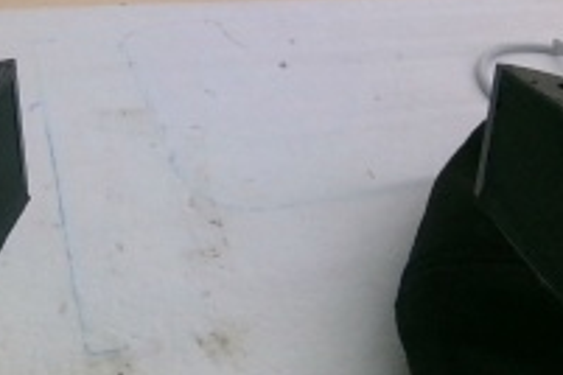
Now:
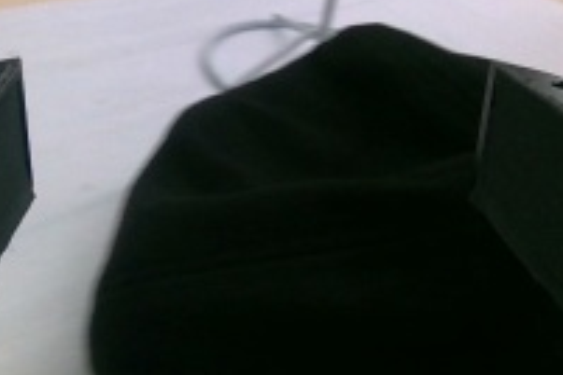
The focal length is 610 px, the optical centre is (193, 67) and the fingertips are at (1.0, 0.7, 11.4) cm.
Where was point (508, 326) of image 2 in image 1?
out of view
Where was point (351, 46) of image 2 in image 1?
out of view
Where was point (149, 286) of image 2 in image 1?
[475, 271]
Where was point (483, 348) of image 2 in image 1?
out of view
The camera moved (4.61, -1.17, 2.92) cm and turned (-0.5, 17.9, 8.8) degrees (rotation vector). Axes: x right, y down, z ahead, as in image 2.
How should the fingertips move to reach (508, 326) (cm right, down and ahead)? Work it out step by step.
In image 1: out of view, so can't triangulate
Estimated depth ≈ 15.1 cm
Right of the camera = (x − centre x) × depth ÷ focal length = (508 − 193) × 15.1 ÷ 610 = 7.8 cm
Down from the camera = (y − centre y) × depth ÷ focal length = (326 − 67) × 15.1 ÷ 610 = 6.4 cm
From the fingertips = (right, down, depth) − fingertips = (7.8, 6.4, 15.1) − (1.0, 0.7, 11.4) = (6.8, 5.7, 3.7) cm
If I closed now, would that point be between the fingertips? no
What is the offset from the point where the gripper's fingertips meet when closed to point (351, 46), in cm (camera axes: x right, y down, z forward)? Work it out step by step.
In image 1: out of view, so can't triangulate
Estimated depth ≈ 24.1 cm
Right of the camera = (x − centre x) × depth ÷ focal length = (351 − 193) × 24.1 ÷ 610 = 6.2 cm
Down from the camera = (y − centre y) × depth ÷ focal length = (46 − 67) × 24.1 ÷ 610 = -0.8 cm
From the fingertips = (right, down, depth) − fingertips = (6.2, -0.8, 24.1) − (1.0, 0.7, 11.4) = (5.2, -1.5, 12.7) cm
If I closed now, would that point be between the fingertips? no
